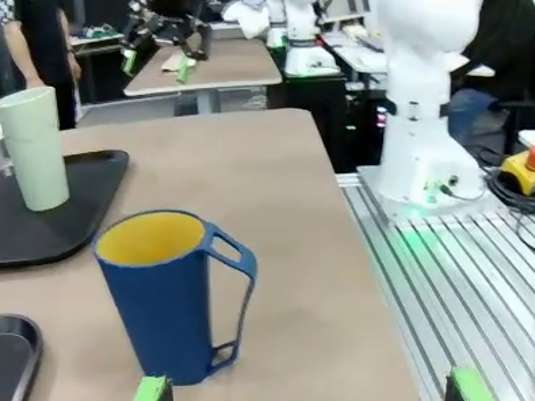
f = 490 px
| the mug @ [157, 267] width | 10.2 centimetres |
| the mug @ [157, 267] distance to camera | 28.8 centimetres |
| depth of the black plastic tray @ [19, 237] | 54.8 centimetres |
